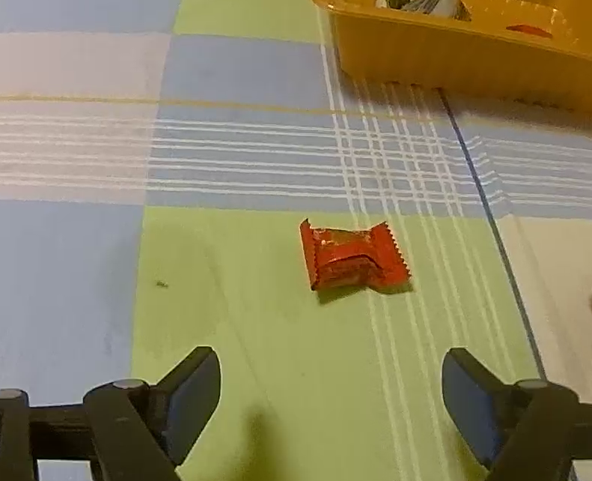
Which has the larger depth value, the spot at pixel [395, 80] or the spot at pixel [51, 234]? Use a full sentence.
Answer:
Depth comparison of the spot at pixel [395, 80] and the spot at pixel [51, 234]: the farther is the spot at pixel [395, 80].
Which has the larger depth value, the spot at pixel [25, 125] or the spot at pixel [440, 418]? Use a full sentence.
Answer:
Depth comparison of the spot at pixel [25, 125] and the spot at pixel [440, 418]: the farther is the spot at pixel [25, 125].
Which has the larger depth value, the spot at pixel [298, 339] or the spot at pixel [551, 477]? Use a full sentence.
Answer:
Depth comparison of the spot at pixel [298, 339] and the spot at pixel [551, 477]: the farther is the spot at pixel [298, 339].
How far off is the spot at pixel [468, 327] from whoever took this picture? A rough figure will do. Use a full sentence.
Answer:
Seen from the camera, the spot at pixel [468, 327] lies at a depth of 243 mm.
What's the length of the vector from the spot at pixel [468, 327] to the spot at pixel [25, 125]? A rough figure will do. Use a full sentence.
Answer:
The real-world distance between the spot at pixel [468, 327] and the spot at pixel [25, 125] is approximately 252 mm.
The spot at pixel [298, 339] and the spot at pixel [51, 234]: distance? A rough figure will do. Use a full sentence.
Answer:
A string stretched from the spot at pixel [298, 339] to the spot at pixel [51, 234] would measure 122 mm.
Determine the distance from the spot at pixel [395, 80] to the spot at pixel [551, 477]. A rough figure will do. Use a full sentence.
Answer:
Going straight from the spot at pixel [395, 80] to the spot at pixel [551, 477] covers 305 mm.
